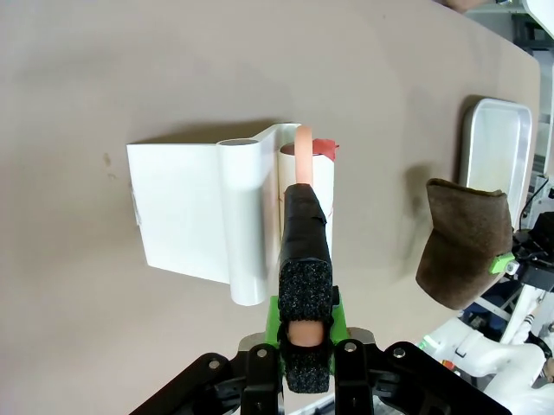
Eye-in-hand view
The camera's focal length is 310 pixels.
From the lens, the point at (459, 336) is about 0.707m away.
Looking through the camera, the point at (399, 127) is about 0.338m away.
In this image, the depth of the point at (495, 73) is roughly 0.413m.
The z-distance from the camera to the point at (126, 324) is 0.260m.
The point at (498, 246) has a depth from the camera of 0.299m.
The point at (347, 133) appears at a camera distance of 0.306m.
